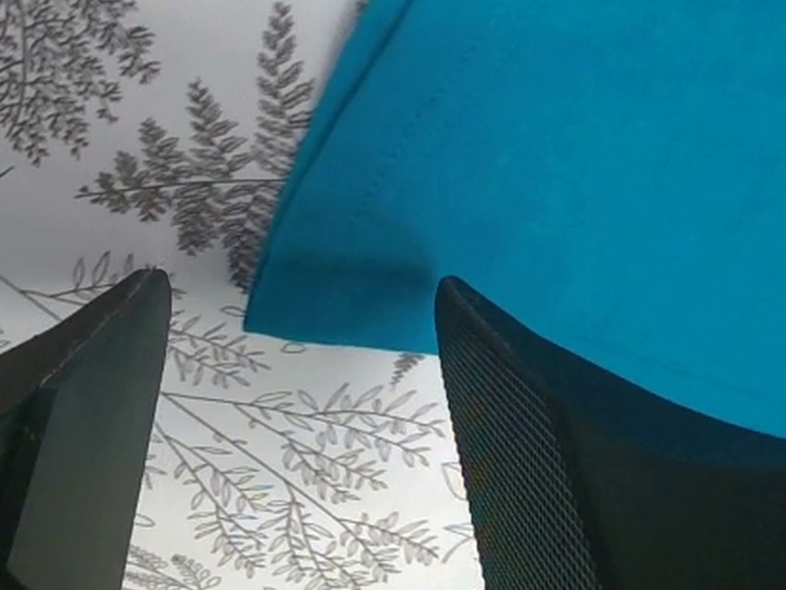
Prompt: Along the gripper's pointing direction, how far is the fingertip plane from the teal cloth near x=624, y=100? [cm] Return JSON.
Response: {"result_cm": 2.4}

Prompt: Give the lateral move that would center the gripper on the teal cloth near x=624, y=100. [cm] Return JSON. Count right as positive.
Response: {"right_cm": 6.3}

